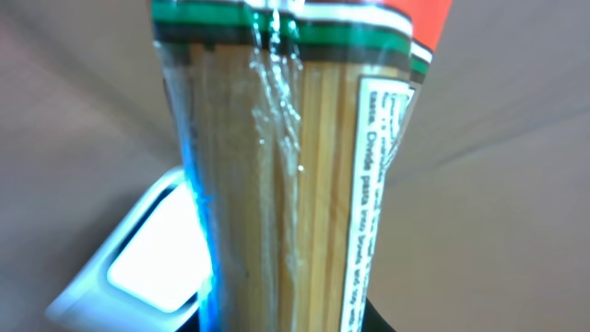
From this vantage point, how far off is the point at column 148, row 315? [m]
0.213 meters or so.
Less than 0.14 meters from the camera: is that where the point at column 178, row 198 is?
nope
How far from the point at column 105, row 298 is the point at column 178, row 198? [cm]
The distance is about 8.2 centimeters.
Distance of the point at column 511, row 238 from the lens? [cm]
Maybe 24.7 centimeters.
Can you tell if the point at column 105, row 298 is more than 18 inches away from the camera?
nope
